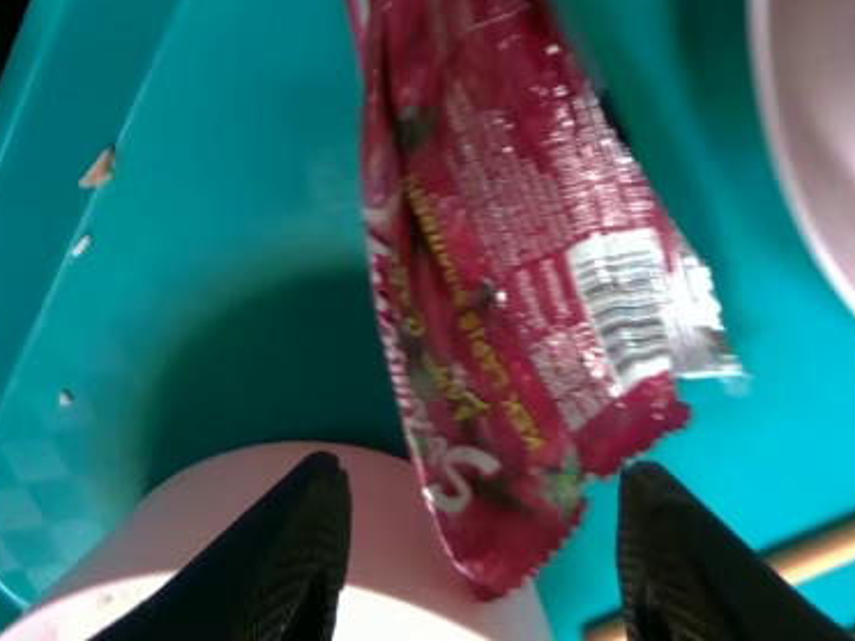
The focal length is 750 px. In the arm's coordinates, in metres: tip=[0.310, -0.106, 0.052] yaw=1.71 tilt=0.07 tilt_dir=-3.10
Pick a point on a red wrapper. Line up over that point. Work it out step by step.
Red wrapper: at (521, 236)
Where the gripper would land: (480, 372)
Gap right in the image ≈ 0.007 m
Gap up in the image ≈ 0.020 m
Image right, in the arm's axes = (cos(yaw), sin(yaw)) = (cos(1.71), sin(1.71)) = (-0.139, 0.990)
Image up, in the arm's axes = (-sin(yaw), cos(yaw)) = (-0.990, -0.139)
Move = gap right × image right + gap up × image up = 0.007 × (-0.139, 0.990) + 0.020 × (-0.990, -0.139) = (-0.021, 0.004) m
Target = tip + move = (0.310, -0.106) + (-0.021, 0.004) = (0.289, -0.102) m
Length of the move = √((-0.021)² + 0.004²) = 0.021 m
Already lined up (within 0.02 m)? 0.021 ≥ 0.02, so no
